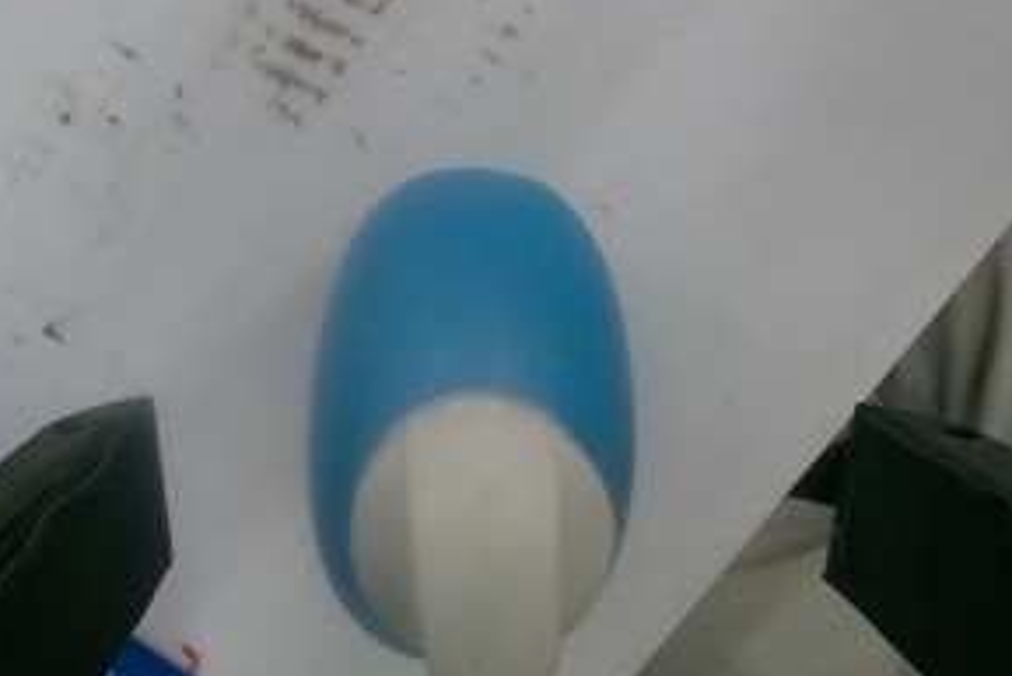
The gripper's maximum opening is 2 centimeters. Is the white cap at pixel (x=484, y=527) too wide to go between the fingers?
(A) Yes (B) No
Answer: (A)
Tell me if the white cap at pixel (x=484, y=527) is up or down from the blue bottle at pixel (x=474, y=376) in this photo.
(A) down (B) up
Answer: (A)
